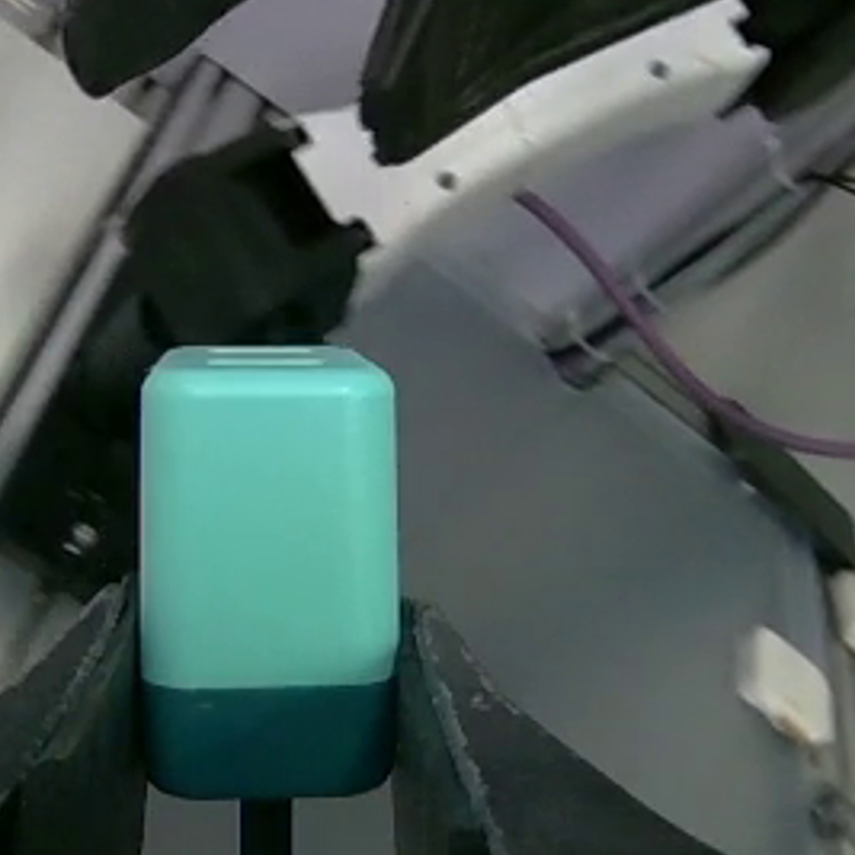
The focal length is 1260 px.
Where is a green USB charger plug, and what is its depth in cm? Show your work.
Pixel: (267, 520)
Opposite edges: (139, 614), (398, 614)
Size in pixels = 398 - 139 = 259 px
True size ≈ 2.6 cm
Distance = focal length × true size / size in pixels = 1260 × 2.6 / 259 = 12.6 cm
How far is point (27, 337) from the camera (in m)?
0.556
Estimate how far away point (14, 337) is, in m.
0.550
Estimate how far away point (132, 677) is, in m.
0.125
